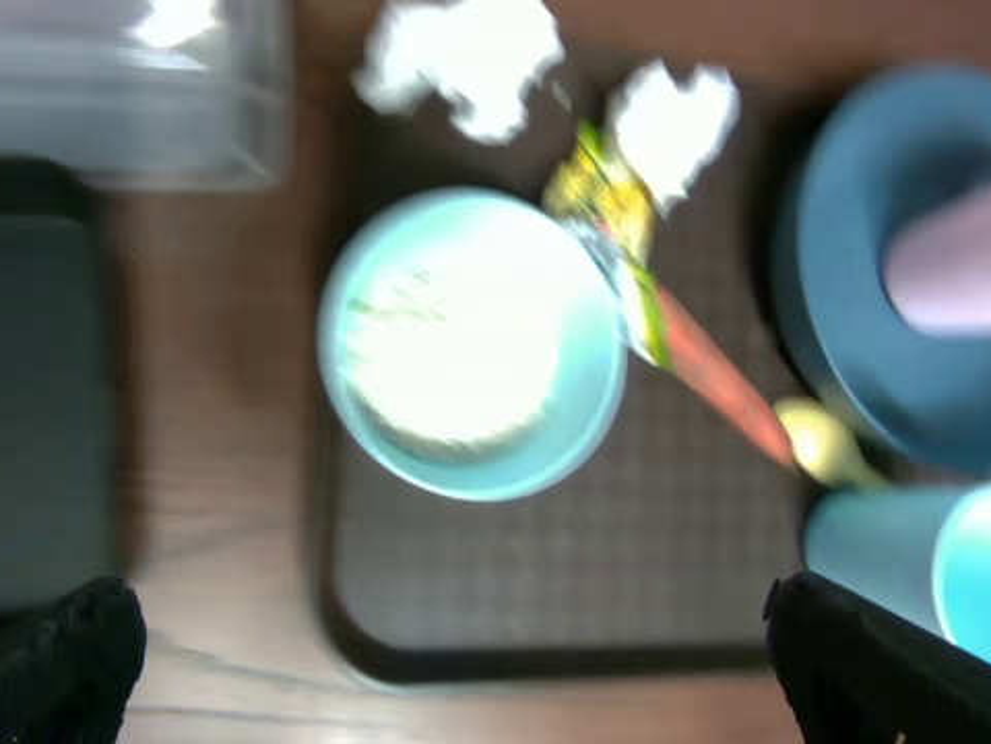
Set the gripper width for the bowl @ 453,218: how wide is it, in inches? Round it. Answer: Close to 5 in.
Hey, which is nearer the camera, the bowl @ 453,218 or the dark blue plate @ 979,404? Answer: The bowl is in front.
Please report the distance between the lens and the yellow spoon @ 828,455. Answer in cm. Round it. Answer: The yellow spoon @ 828,455 sits about 34 cm away.
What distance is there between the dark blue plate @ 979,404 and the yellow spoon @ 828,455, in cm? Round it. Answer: My estimate is 10 cm.
